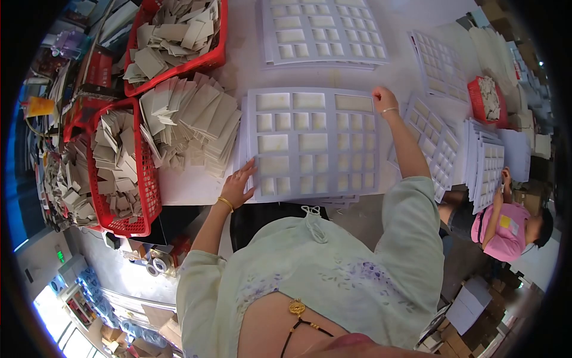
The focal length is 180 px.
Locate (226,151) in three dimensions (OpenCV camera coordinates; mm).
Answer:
(-191, -91, 564)

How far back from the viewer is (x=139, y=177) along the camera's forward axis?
446 millimetres

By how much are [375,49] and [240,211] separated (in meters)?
0.868

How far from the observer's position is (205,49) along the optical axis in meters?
0.424

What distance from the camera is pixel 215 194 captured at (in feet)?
2.073

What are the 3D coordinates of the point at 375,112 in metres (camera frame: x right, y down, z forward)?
(0.302, -0.229, 0.544)

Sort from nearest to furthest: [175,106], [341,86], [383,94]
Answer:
1. [175,106]
2. [383,94]
3. [341,86]

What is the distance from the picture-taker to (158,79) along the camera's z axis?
14.61 inches

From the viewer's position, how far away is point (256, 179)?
56.3 centimetres

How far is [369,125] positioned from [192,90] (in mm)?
565

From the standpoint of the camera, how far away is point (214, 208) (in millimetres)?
464

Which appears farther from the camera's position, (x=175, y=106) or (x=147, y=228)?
(x=147, y=228)

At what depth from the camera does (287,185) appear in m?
0.567

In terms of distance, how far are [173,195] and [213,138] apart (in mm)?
305

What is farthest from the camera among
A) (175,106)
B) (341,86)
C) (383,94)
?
(341,86)

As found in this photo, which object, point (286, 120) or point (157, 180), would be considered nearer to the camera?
point (286, 120)

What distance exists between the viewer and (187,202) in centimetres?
63.0

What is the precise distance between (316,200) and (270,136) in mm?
267

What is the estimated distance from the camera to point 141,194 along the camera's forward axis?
0.442 meters

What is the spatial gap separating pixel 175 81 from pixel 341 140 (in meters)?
0.551

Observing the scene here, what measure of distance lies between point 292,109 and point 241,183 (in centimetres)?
26.6

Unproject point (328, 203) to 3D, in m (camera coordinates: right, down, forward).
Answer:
(0.149, 0.082, 0.638)

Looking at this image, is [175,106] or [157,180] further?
[157,180]
